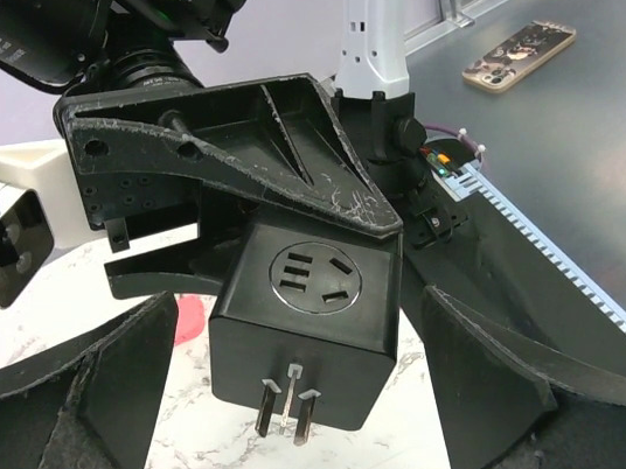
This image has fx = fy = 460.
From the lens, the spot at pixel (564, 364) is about 8.7 cm away.
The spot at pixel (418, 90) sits 69.0 cm from the camera.
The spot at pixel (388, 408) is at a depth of 42.1 cm.
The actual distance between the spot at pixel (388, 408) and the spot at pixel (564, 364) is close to 36.2 cm.
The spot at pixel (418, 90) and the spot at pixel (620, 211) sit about 33.5 cm from each other.
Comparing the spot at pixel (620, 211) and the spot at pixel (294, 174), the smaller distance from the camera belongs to the spot at pixel (294, 174).
